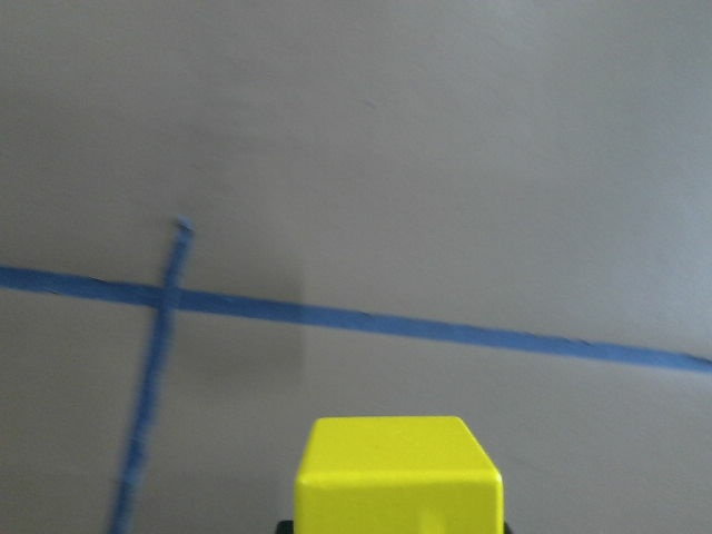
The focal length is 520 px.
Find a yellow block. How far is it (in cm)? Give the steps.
Location: (376, 475)
Endpoints: (297, 475), (500, 475)
Size in the image = 500 - 297 = 203 px
Physical size ≈ 5.2 cm
Distance = focal length * physical size / size in the image = 520 * 5.2 / 203 = 13.3 cm
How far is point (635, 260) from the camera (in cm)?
28.9
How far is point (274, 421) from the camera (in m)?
0.246
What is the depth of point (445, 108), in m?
0.269
